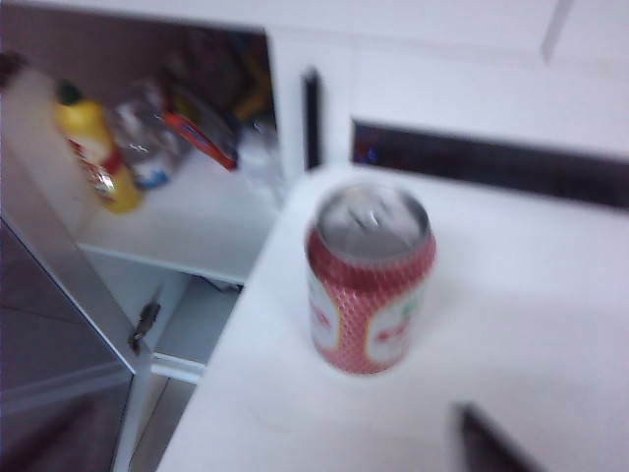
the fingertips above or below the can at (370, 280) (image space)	below
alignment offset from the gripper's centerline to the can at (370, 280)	1.2 in to the right / 1.7 in down
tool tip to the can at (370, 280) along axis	3.9 in
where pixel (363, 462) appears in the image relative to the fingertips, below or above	below
